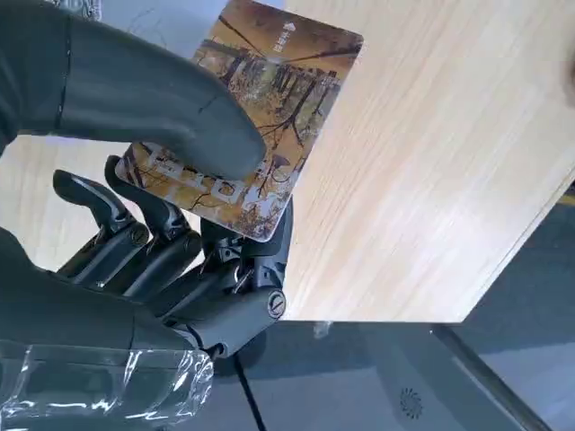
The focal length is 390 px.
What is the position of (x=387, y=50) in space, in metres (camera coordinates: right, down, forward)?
(0.064, -0.106, 0.255)

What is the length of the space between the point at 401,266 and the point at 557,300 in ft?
9.557

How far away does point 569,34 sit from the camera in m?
0.309

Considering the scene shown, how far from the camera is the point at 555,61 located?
0.319m

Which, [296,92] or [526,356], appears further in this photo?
[526,356]

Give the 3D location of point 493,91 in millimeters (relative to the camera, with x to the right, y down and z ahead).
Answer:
(157, -95, 310)

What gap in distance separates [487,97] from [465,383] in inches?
46.38

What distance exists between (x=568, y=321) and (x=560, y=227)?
121.9 centimetres

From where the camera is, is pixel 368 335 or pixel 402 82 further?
pixel 368 335

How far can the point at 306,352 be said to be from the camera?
1.818m

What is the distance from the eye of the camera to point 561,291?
105.00 inches

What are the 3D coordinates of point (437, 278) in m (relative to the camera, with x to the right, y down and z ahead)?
(0.162, 0.069, 0.436)

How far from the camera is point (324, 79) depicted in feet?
0.484

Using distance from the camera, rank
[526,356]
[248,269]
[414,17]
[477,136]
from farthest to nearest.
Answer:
[526,356]
[477,136]
[414,17]
[248,269]

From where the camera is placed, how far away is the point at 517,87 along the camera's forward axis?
0.319m

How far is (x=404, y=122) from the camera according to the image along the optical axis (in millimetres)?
294

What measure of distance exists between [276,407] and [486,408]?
1.142 meters

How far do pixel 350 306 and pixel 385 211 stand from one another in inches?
4.57

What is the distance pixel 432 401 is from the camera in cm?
117.8

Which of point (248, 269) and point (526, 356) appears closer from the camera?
point (248, 269)

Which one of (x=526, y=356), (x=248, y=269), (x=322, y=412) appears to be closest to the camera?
(x=248, y=269)

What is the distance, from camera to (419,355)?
130.5 cm

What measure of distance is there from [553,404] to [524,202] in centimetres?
488.4
